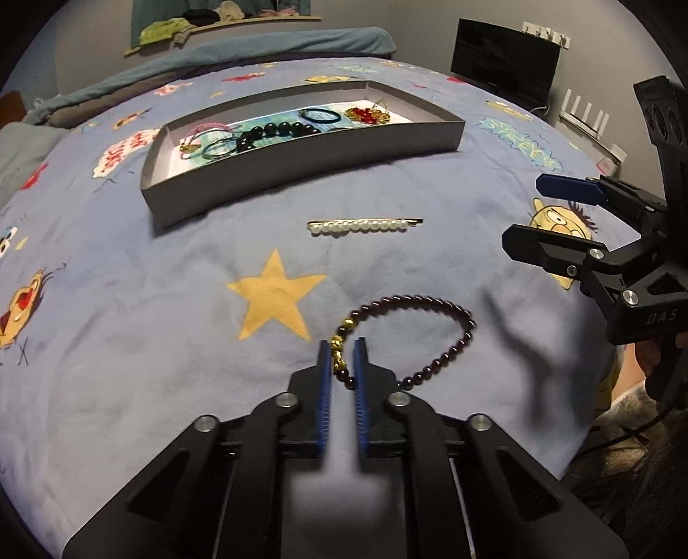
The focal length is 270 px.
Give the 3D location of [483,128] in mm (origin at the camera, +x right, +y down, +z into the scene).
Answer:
(211, -234, 309)

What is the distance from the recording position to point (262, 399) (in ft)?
0.324

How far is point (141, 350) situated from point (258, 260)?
79 mm

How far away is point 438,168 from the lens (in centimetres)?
20.1

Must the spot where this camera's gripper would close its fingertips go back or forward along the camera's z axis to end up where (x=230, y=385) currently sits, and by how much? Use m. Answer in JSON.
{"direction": "back", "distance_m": 0.031}

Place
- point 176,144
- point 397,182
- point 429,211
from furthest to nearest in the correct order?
1. point 176,144
2. point 397,182
3. point 429,211

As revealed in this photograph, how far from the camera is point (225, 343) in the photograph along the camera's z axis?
0.359 ft

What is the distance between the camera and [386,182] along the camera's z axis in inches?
7.18

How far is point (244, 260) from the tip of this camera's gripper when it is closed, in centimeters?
7.1

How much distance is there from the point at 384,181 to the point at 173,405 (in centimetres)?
19.0

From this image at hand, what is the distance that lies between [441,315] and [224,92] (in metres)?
0.612

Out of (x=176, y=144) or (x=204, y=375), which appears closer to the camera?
(x=204, y=375)

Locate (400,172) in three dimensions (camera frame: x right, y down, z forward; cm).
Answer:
(4.4, -8.7, 19.2)

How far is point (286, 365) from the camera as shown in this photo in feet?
0.357

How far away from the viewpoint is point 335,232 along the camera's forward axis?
14.9cm

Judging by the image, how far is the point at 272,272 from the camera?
0.132 m

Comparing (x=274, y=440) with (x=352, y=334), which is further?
(x=352, y=334)

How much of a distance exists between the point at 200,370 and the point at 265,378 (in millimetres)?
30

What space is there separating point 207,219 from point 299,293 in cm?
8.7

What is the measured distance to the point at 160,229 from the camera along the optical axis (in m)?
0.155

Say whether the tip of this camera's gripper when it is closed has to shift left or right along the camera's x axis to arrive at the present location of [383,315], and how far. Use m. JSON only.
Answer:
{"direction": "right", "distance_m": 0.019}

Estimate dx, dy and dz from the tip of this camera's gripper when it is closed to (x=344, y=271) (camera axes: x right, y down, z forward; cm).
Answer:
(0.1, -4.1, 0.7)

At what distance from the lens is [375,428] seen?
7.0 centimetres

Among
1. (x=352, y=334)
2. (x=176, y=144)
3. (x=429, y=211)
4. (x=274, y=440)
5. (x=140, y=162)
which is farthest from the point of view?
(x=176, y=144)

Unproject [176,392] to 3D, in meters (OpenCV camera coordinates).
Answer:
(-0.073, 0.048, 0.092)

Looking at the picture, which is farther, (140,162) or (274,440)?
(140,162)

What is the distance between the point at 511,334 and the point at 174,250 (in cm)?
20.5
